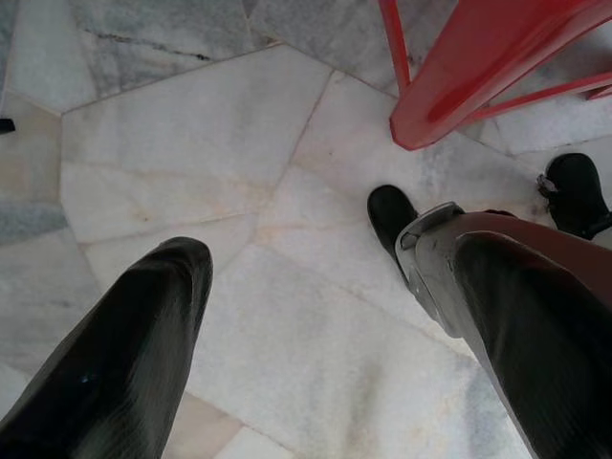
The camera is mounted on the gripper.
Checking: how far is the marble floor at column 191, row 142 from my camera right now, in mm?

656

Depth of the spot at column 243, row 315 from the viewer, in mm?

684

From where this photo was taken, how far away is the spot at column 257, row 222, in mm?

662

